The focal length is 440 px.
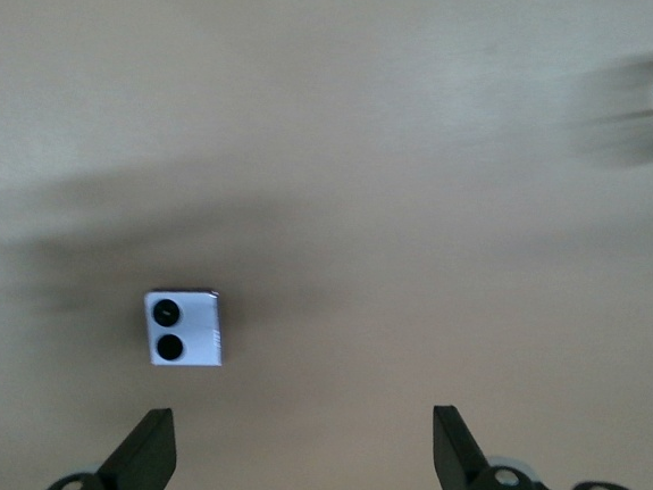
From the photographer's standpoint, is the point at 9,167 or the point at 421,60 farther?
the point at 9,167

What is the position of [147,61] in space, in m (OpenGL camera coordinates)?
(-0.172, 0.176, -0.427)

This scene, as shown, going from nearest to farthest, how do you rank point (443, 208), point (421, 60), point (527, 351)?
1. point (421, 60)
2. point (443, 208)
3. point (527, 351)

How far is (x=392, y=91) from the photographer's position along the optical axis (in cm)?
42.6

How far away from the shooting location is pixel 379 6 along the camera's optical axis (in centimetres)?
41.1

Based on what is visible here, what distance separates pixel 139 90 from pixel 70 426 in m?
0.394

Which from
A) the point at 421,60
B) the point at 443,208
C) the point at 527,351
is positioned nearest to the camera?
the point at 421,60

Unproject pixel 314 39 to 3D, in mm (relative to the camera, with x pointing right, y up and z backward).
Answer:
(-12, 194, -418)

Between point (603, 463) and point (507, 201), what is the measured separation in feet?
1.111

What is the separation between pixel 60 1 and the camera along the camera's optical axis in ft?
1.368

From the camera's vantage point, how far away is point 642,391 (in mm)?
482

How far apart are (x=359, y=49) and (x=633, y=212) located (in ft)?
1.053

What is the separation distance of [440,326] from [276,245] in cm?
19.7

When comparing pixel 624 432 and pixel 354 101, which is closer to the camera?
pixel 354 101

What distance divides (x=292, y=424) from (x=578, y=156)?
1.381 feet

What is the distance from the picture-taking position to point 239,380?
1.622 ft

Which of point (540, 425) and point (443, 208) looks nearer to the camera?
point (443, 208)

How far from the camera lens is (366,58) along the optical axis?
1.379ft

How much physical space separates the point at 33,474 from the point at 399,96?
2.013 ft

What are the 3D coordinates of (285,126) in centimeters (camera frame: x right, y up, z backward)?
(-4.0, 11.6, -43.5)

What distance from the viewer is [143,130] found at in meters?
0.440

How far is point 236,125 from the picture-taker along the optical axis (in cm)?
43.6

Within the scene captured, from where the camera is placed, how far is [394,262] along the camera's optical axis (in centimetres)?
46.0
